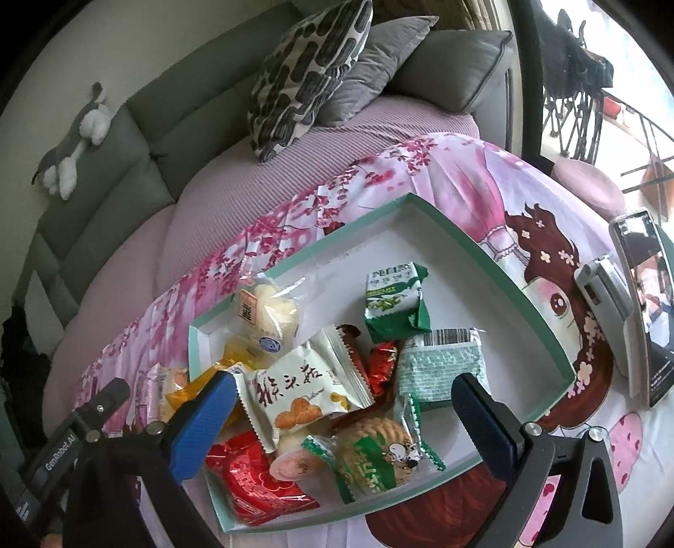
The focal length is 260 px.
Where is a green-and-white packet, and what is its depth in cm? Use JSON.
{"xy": [396, 304], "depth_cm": 16.8}
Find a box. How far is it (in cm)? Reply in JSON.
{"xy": [481, 257], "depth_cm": 19.3}
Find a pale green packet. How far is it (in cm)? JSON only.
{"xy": [442, 367], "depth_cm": 15.6}
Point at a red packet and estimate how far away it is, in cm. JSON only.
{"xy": [253, 481], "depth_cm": 14.5}
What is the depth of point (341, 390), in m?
0.162
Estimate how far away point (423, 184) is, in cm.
29.6
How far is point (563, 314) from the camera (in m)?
0.160
